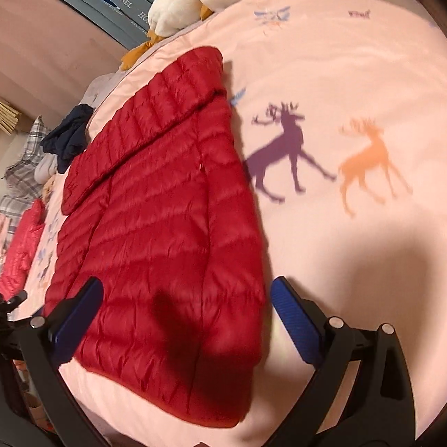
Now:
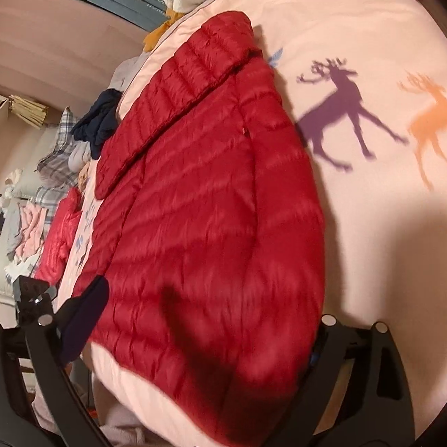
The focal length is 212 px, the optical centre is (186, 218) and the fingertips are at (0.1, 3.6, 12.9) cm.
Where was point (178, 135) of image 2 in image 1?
[143, 163]
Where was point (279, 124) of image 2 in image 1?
[229, 162]
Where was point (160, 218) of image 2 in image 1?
[125, 236]
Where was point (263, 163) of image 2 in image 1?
[214, 195]
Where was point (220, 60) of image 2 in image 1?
[187, 97]
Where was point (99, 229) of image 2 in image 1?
[65, 242]
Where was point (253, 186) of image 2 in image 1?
[207, 214]
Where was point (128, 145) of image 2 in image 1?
[97, 166]
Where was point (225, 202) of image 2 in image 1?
[183, 226]
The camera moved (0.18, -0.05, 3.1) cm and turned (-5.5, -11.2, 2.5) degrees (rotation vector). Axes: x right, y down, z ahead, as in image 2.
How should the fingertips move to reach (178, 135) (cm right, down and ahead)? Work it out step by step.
In image 1: (143, 163)
Lens distortion: small
Corrected for the turn = (143, 163) rotated by (5.5, 11.2, -2.5) degrees = (182, 143)
Shift in y = 143 - 135 = 8 px, too small to triangulate
Depth by eye ≈ 22.1 cm
Right of the camera ≈ -0.8 cm
Down from the camera ≈ -9.0 cm
Offset = (right, down, depth) - fingertips = (-0.8, -9.0, 22.1) - (0.1, 3.6, 12.9) = (-0.9, -12.6, 9.2) cm
Between the fingers? no
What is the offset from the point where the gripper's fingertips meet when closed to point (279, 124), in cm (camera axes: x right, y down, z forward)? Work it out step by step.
In image 1: (229, 162)
Lens distortion: too large to triangulate
Depth by eye ≈ 12.4 cm
Right of the camera ≈ 6.3 cm
Down from the camera ≈ -6.4 cm
Offset = (right, down, depth) - fingertips = (6.3, -6.4, 12.4) - (0.1, 3.6, 12.9) = (6.2, -10.0, -0.5) cm
Between the fingers? no
